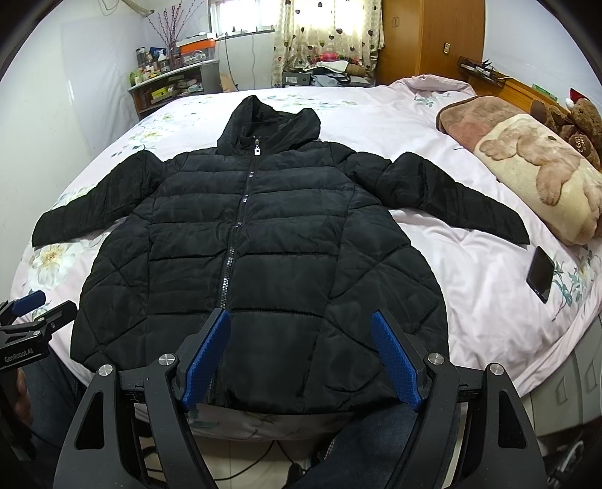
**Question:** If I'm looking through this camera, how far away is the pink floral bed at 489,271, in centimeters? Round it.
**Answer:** It's 29cm away.

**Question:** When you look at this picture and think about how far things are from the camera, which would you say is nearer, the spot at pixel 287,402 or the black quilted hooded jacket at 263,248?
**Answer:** The spot at pixel 287,402 is closest.

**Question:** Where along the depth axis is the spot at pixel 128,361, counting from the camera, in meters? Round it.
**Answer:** I'd say 0.20m.

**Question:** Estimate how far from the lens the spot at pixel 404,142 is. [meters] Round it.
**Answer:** 0.58m or so.

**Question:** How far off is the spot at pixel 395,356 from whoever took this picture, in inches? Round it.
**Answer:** Roughly 3in.

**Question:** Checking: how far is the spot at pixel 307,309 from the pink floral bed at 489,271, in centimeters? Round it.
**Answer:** 31cm

